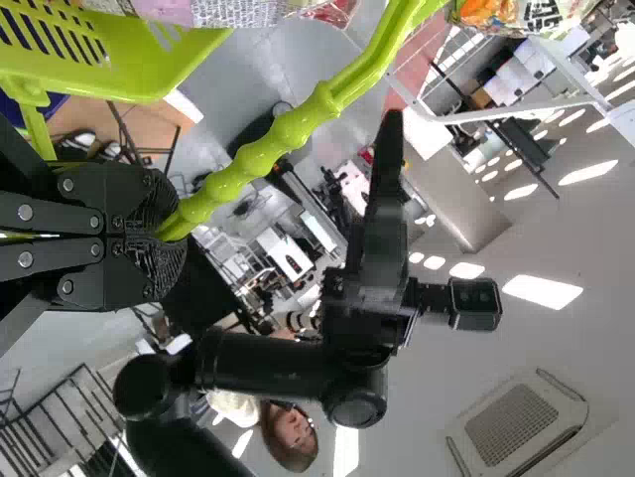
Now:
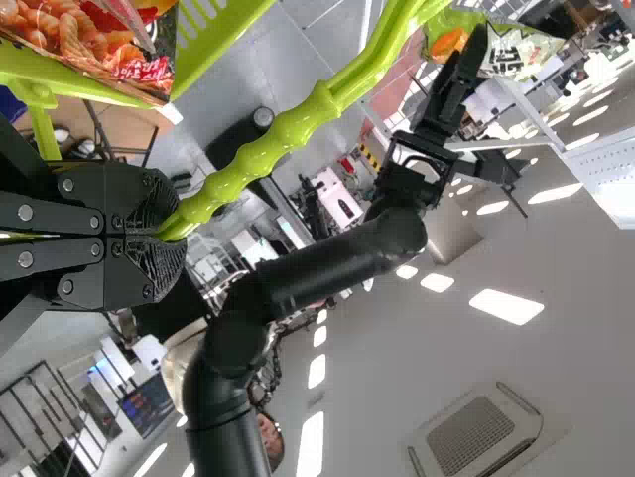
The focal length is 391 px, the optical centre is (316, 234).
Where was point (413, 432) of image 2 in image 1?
[451, 423]
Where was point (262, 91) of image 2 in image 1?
[280, 86]
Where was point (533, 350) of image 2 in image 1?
[573, 334]
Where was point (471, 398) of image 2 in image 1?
[510, 387]
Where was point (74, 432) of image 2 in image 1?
[117, 432]
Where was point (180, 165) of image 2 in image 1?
[203, 165]
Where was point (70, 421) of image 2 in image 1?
[113, 422]
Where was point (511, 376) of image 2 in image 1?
[551, 362]
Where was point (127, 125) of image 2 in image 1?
[151, 126]
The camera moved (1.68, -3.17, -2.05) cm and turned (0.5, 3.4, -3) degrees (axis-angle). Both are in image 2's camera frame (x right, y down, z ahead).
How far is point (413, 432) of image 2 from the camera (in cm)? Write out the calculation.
In image 1: (451, 423)
Lens distortion: small
Corrected for the turn = (451, 423) rotated by (-0.5, -3.4, 3) degrees = (416, 430)
Parallax in x = 416 - 413 = 3 px, too small to triangulate
Depth by eye ≈ 298.6 cm
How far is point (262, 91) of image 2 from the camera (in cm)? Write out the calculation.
In image 1: (280, 86)
Lens distortion: small
Corrected for the turn = (280, 86) rotated by (-0.5, -3.4, 3) degrees = (264, 87)
Parallax in y = 87 - 91 = -4 px, too small to triangulate
Depth by eye ≈ 277.1 cm
